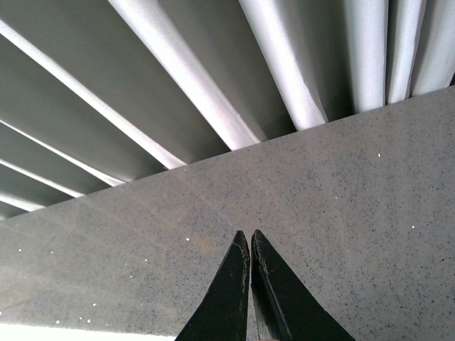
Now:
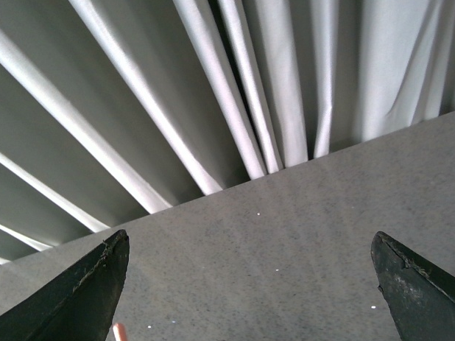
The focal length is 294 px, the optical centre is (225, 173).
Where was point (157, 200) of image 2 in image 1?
[244, 134]
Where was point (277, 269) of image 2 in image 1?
[413, 226]
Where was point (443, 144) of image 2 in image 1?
out of view
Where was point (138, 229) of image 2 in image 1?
[221, 167]
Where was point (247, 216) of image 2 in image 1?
[362, 157]
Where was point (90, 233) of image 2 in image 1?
[164, 169]
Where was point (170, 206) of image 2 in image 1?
[258, 142]
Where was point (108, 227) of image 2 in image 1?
[185, 164]
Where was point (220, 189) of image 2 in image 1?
[322, 122]
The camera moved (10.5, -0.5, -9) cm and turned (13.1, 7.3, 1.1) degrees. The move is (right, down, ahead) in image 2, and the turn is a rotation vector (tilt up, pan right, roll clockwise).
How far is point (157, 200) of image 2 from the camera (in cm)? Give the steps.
In image 1: (244, 134)
Lens distortion: small
With the camera's turn undone = (244, 134) rotated by (-13.1, -7.3, -1.1) degrees = (206, 202)
Disparity in x = 206 - 157 = 49 px
Pixels from centre = 206 - 225 = -19 px
Depth = (focal length * move right - pixels from centre * move ahead) / disparity = (294 * 10.5 - (-19) * (-9)) / 49 = (3087 - 171) / 49 = 2916 / 49 = 59.5 cm
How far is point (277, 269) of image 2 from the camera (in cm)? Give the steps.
In image 1: (413, 226)
Lens distortion: small
With the camera's turn undone = (413, 226) rotated by (-13.1, -7.3, -1.1) degrees = (376, 290)
Disparity in x = 376 - 277 = 99 px
Pixels from centre = 376 - 225 = 151 px
Depth = (focal length * move right - pixels from centre * move ahead) / disparity = (294 * 10.5 - 151 * (-9)) / 99 = (3087 - (-1359)) / 99 = 4446 / 99 = 44.9 cm
